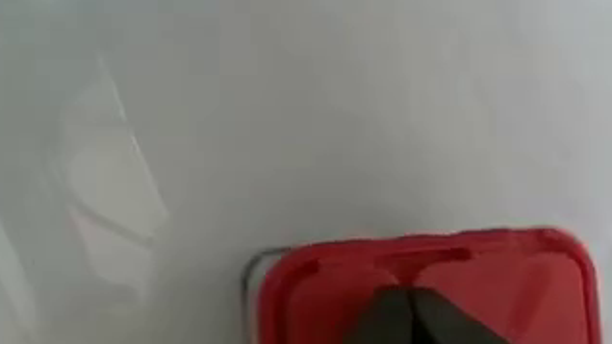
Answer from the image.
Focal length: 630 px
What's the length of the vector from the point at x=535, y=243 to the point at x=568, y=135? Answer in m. About 0.104 meters.
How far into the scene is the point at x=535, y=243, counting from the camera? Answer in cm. 11.7 centimeters or so.
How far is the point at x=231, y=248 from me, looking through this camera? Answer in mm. Depth: 186 millimeters.
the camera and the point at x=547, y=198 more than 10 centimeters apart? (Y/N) Y.
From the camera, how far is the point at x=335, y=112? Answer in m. It's roughly 0.195 meters from the lens.
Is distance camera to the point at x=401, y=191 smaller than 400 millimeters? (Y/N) Y.
